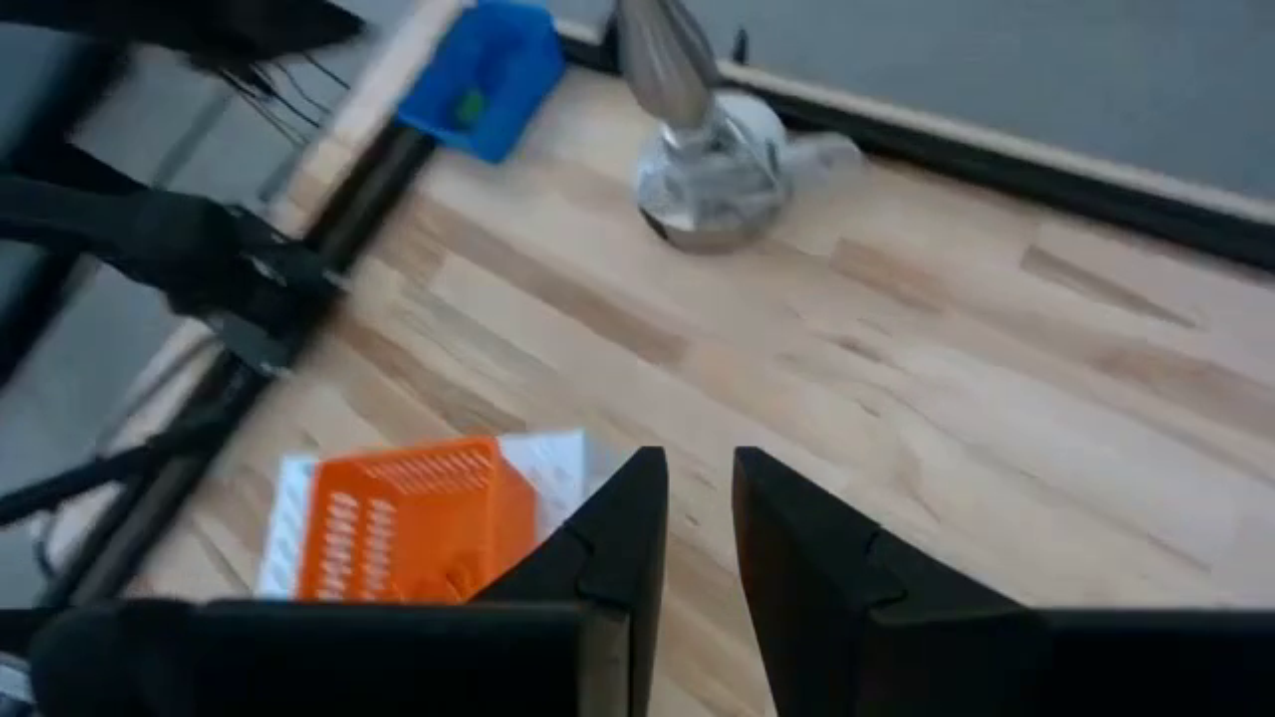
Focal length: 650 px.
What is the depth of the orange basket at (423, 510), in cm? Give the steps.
Physical size ≈ 11.4 cm
Opposite edges: (309, 517), (532, 522)
Size in pixels = sqrt((532 - 309)^2 + (522 - 517)^2) = 223 px
Distance = focal length * physical size / size in pixels = 650 * 11.4 / 223 = 33.2 cm
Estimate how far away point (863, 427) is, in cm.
43.5
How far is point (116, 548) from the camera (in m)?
0.629
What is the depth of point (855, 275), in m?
0.473
